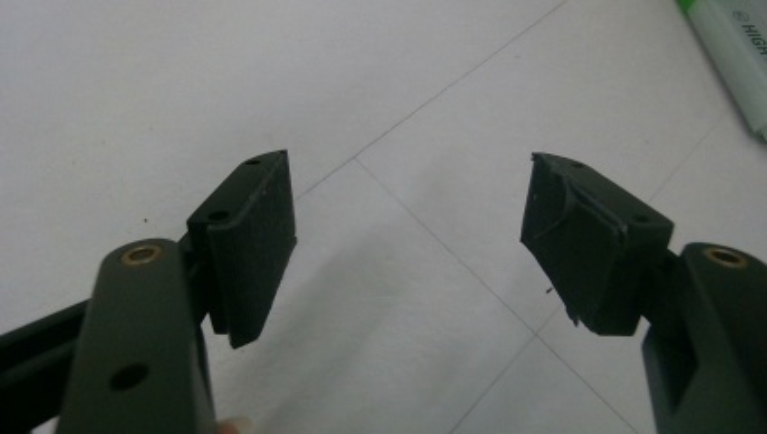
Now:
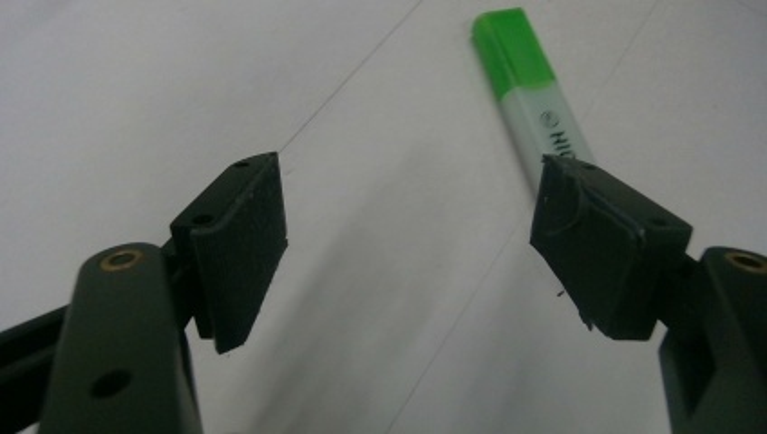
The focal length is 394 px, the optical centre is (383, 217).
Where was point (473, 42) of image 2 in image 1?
out of view
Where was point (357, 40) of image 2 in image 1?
out of view
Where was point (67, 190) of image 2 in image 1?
[339, 38]
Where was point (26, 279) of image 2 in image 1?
[307, 89]
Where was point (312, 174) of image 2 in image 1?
[535, 58]
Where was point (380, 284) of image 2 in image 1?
[594, 143]
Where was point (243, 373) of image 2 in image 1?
[478, 184]
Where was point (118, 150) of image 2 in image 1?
[378, 19]
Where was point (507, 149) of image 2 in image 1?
[701, 69]
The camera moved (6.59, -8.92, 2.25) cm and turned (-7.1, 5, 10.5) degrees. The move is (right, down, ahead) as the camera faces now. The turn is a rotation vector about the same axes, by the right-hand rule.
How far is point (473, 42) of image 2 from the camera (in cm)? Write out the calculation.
Same point in image 1: out of view, so can't triangulate
Depth ≈ 17.7 cm
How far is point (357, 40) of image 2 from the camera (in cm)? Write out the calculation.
Same point in image 1: out of view, so can't triangulate
Depth ≈ 17.3 cm
